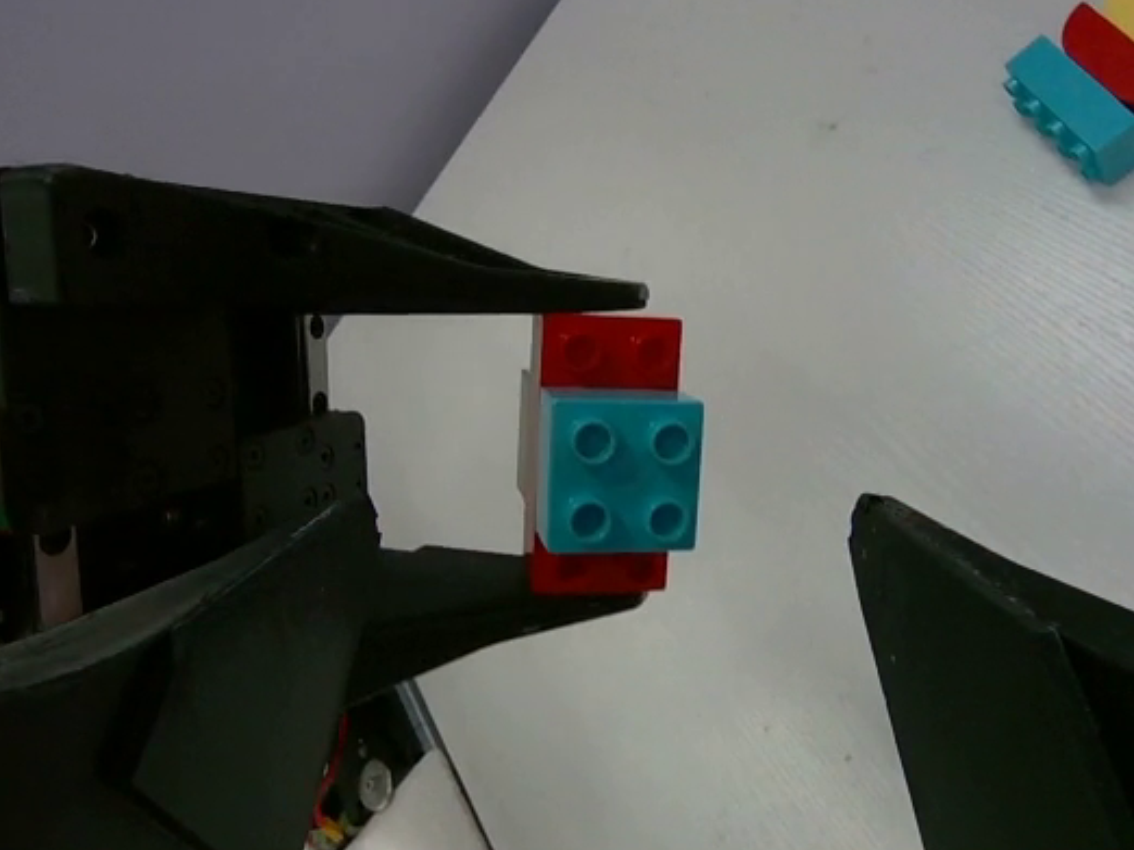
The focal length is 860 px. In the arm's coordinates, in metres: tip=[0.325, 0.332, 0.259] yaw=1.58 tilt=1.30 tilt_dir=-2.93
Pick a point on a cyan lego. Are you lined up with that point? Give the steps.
Cyan lego: at (618, 472)
Where the gripper would land if it went straight down: (999, 634)
Gap right in the image ~ -0.012 m
Gap up in the image ~ 0.014 m
Image right, in the arm's axes = (cos(yaw), sin(yaw)) = (cos(1.58), sin(1.58)) = (-0.009, 1.000)
Image up, in the arm's axes = (-sin(yaw), cos(yaw)) = (-1.000, -0.009)
Move = gap right * image right + gap up * image up = -0.012 * (-0.009, 1.000) + 0.014 * (-1.000, -0.009) = (-0.014, -0.012) m
New position = tip + move = (0.325, 0.332) + (-0.014, -0.012) = (0.311, 0.320) m
Length of the move = sqrt((-0.014)**2 + (-0.012)**2) = 0.018 m
Lined up (within 0.02 m)? 0.018 < 0.02, so yes
